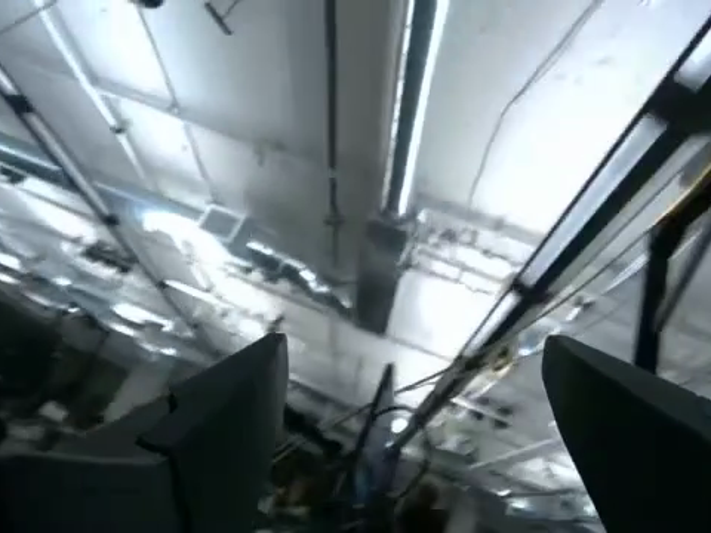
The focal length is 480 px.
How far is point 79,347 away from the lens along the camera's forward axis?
3.168 metres

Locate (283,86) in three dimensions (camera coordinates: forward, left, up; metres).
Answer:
(0.715, 0.106, 0.266)

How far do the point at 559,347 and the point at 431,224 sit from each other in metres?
0.766

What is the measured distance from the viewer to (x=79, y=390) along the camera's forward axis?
3131 mm

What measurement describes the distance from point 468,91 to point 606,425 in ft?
1.894

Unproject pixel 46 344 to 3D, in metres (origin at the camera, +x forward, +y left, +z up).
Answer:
(3.054, 1.934, -0.488)

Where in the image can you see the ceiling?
(408, 354)

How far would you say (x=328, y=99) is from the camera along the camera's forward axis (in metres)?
0.705

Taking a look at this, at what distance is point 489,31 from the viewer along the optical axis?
52.0 centimetres

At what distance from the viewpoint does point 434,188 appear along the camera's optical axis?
76.8 cm

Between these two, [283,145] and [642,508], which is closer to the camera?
[642,508]

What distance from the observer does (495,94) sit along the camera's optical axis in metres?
0.584

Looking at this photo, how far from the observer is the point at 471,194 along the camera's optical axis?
74.9cm

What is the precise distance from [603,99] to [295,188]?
0.558 meters

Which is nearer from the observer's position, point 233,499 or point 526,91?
point 233,499

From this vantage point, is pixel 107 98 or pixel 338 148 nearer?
pixel 338 148

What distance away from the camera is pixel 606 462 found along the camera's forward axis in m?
0.080

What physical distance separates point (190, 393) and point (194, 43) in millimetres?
750
